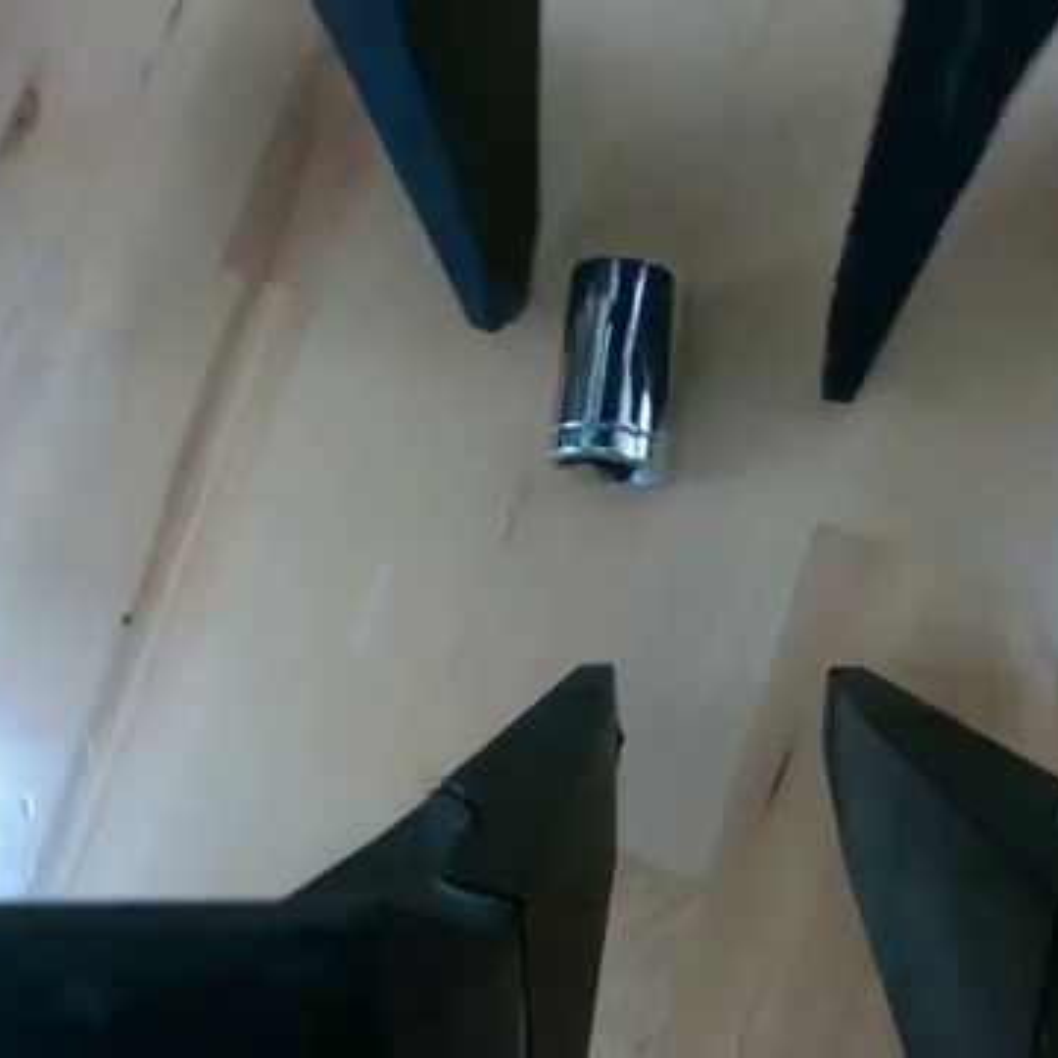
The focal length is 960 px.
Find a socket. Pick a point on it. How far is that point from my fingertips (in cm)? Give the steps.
Where the fingertips would meet: pixel (725, 704), depth ≈ 11.0 cm
Socket: pixel (615, 365), depth ≈ 12.5 cm
Forward = object depth - fingertip depth = 12.5 - 11.0 = 1.5 cm
Right of the fingertips ≈ -1.3 cm
Down from the fingertips ≈ -4.2 cm
Total distance = √(forward² + right² + down²) = √(1.5² + (-1.3)² + (-4.2)²) = 4.6 cm
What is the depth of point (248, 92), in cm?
16.9
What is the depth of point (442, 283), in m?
0.150
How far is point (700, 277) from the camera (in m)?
0.137
